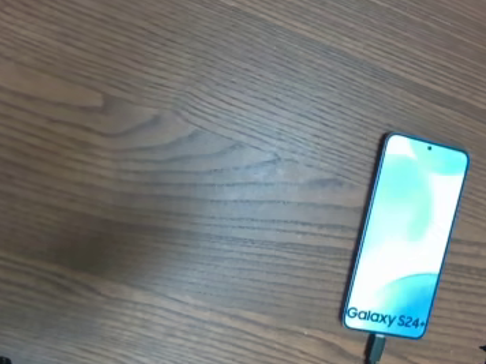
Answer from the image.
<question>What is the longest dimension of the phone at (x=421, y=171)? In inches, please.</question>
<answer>6.1</answer>
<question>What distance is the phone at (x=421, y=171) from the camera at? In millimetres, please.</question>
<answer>340</answer>
